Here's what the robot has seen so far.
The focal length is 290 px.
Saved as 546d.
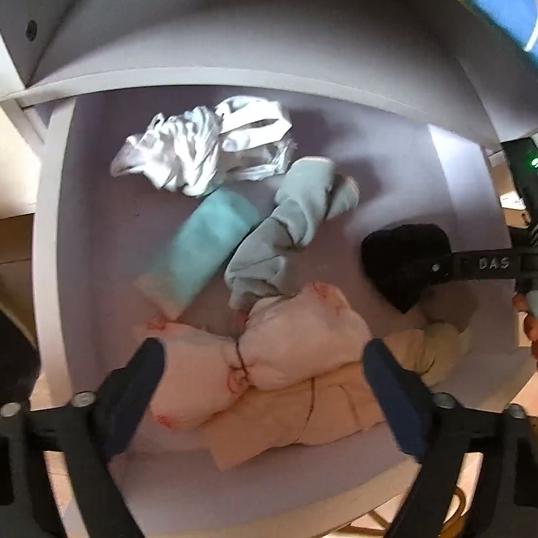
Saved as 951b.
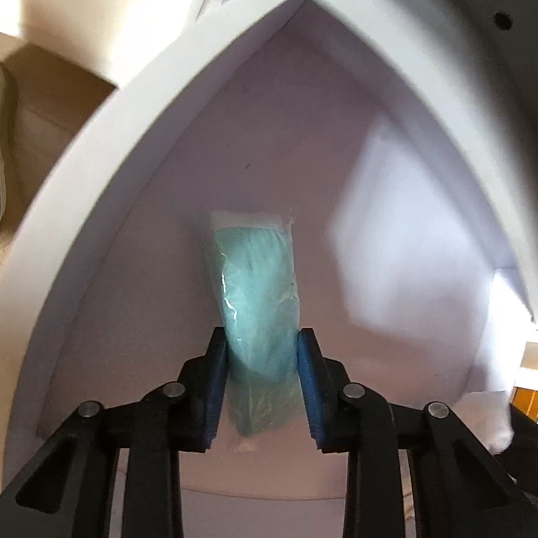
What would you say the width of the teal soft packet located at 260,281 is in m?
0.033
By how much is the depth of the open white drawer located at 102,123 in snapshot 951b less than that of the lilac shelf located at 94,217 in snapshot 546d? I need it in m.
0.148
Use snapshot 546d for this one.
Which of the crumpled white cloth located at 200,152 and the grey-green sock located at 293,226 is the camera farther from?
grey-green sock
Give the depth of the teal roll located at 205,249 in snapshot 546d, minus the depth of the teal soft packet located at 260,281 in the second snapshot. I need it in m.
0.105
